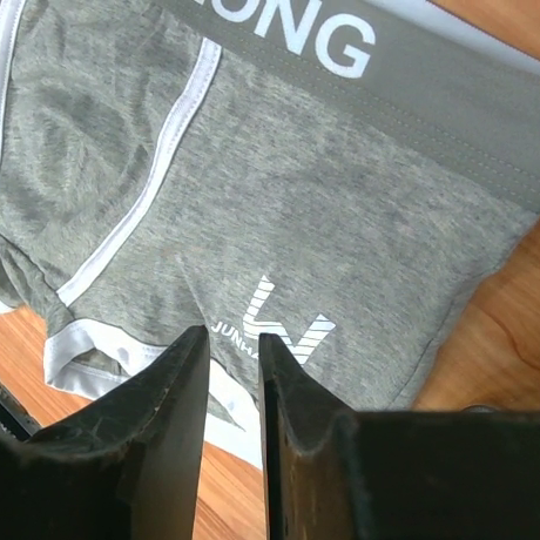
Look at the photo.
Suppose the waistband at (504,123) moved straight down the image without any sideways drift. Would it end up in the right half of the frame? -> yes
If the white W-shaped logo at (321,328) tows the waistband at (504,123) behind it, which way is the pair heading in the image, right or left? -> left
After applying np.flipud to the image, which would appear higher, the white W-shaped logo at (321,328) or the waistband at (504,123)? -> the white W-shaped logo
